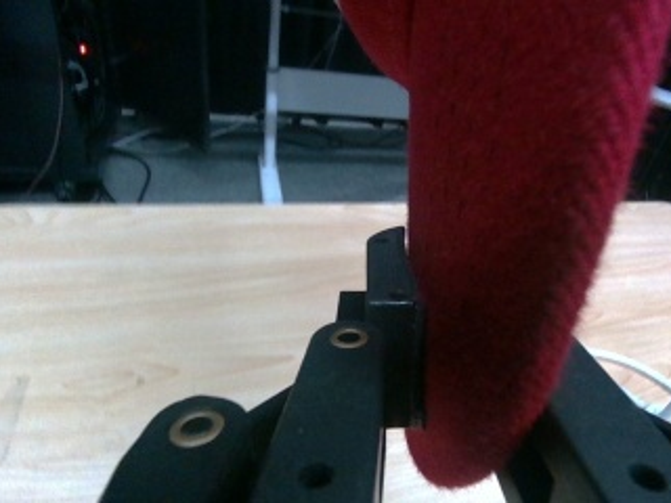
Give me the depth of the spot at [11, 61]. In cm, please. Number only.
116.1
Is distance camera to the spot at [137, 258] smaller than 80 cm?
Yes.
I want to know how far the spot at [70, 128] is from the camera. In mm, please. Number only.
1296
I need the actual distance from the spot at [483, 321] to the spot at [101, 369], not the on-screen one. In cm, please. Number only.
28.3
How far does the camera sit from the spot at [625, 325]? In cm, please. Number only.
37.8
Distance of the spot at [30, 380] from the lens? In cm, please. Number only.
27.6
